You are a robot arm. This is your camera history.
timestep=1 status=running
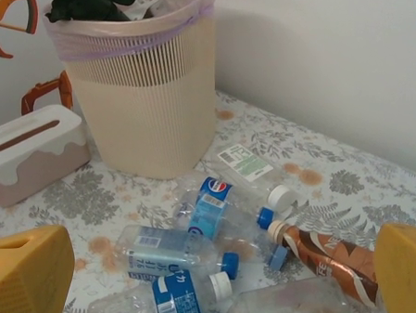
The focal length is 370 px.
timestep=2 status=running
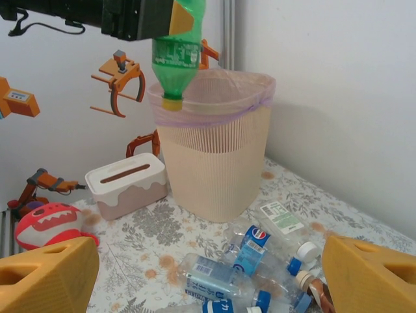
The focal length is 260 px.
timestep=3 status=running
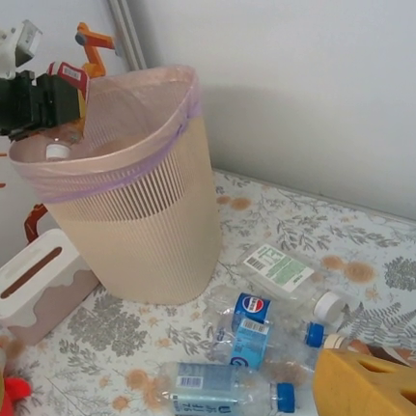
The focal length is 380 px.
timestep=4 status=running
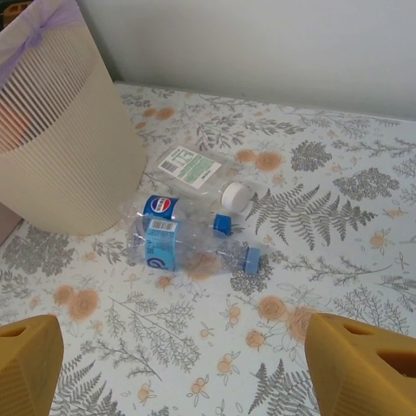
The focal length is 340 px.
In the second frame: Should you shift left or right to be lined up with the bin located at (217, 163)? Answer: Right
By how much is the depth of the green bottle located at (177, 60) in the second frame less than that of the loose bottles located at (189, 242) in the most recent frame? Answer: 94mm
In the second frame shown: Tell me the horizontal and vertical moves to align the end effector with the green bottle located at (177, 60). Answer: Left by 41mm; up by 37mm
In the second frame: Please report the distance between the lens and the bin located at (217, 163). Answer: ~518mm
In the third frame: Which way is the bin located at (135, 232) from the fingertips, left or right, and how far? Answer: Left by 27mm
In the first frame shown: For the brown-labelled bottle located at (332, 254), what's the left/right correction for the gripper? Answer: Right by 135mm
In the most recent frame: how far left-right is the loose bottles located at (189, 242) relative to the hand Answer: Right by 9mm
